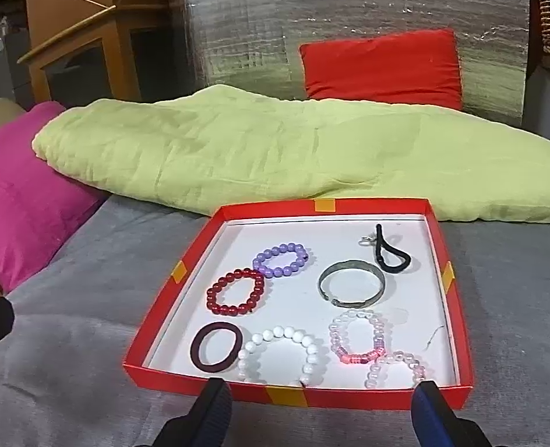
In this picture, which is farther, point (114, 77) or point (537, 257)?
point (114, 77)

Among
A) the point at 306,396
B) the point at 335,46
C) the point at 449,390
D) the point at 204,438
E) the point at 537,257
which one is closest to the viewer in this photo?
the point at 204,438

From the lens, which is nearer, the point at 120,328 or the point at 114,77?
the point at 120,328

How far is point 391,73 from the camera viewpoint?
0.82m

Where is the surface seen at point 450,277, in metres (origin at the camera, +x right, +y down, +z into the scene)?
(0.153, 0.044, 0.284)

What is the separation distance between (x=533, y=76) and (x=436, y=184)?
28.94 inches

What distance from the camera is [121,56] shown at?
2.775 feet

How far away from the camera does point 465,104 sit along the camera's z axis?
33.66 inches

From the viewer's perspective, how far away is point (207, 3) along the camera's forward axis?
91.5 centimetres

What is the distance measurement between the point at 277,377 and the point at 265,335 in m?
0.04

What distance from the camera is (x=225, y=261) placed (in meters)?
0.40

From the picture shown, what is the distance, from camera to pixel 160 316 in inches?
12.55

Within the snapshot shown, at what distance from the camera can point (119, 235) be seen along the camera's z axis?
509 mm

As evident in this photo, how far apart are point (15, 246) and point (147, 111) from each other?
32.1 cm

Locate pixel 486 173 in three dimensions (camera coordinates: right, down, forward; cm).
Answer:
(26.6, -7.5, 40.2)

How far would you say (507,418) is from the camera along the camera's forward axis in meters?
0.18

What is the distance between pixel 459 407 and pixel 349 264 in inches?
7.13
